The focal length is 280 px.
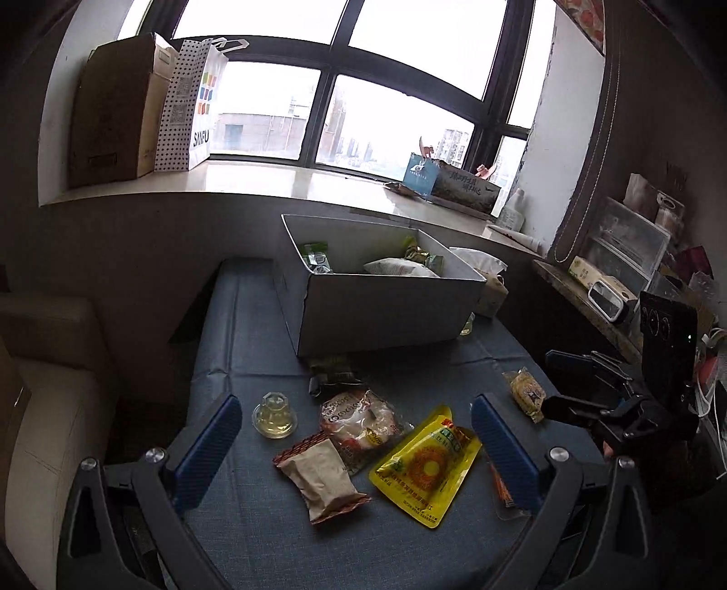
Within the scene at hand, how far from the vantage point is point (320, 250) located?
47.3 centimetres

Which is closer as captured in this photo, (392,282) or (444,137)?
(392,282)

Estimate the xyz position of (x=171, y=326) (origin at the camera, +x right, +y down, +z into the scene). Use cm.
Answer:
(-45.0, 3.0, 56.5)

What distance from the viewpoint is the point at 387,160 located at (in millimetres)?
1029

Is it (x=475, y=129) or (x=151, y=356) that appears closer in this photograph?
(x=151, y=356)

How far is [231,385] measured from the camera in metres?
0.28

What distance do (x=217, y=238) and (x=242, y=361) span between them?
0.30m

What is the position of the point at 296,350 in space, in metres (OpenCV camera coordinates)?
(-0.079, 0.045, 0.346)

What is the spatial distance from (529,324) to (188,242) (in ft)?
3.71

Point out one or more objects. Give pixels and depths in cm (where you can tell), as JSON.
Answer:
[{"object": "small jelly cup", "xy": [273, 415], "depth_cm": 25.4}, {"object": "blue-cloth tabletop", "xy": [254, 545]}, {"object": "small yellowish packet", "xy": [526, 393], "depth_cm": 35.9}]

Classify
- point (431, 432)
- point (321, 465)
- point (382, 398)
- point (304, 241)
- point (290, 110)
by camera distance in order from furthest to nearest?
1. point (290, 110)
2. point (304, 241)
3. point (382, 398)
4. point (431, 432)
5. point (321, 465)

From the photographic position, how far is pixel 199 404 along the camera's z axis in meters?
0.25

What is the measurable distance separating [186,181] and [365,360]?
54.5cm

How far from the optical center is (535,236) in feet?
2.65

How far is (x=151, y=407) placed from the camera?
0.71 metres

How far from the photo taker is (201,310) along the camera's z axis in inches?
22.28

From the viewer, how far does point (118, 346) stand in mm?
544

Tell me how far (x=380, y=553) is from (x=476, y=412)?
0.18 m
